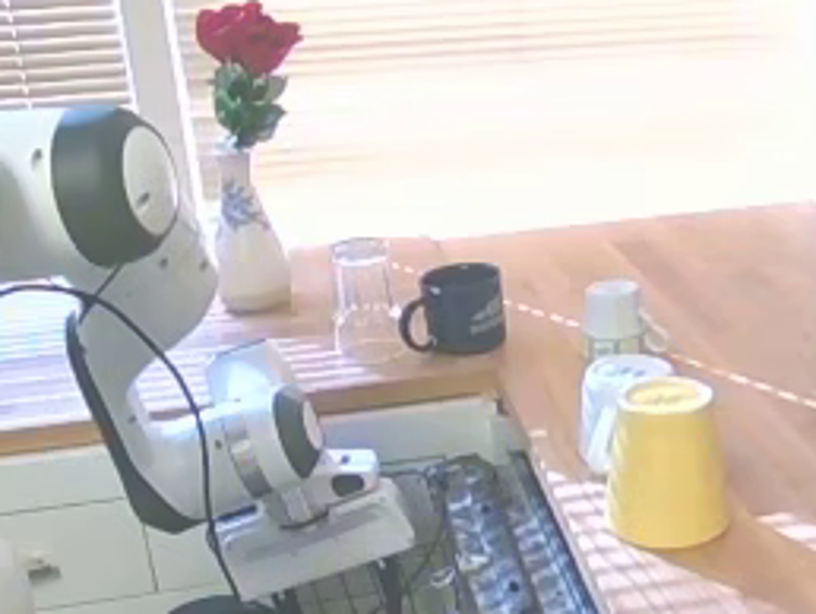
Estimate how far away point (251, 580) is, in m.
1.268
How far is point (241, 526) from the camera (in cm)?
125.2
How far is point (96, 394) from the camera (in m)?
1.002
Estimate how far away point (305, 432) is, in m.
1.122
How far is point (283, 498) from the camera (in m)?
1.213
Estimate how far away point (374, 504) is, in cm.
124.6
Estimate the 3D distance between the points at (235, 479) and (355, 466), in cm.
15.2
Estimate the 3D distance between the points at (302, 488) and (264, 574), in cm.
11.6
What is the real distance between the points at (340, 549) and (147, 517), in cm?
22.0
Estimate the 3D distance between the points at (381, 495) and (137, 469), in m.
0.253
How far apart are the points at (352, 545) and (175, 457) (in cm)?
23.2
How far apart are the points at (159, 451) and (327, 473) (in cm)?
18.3
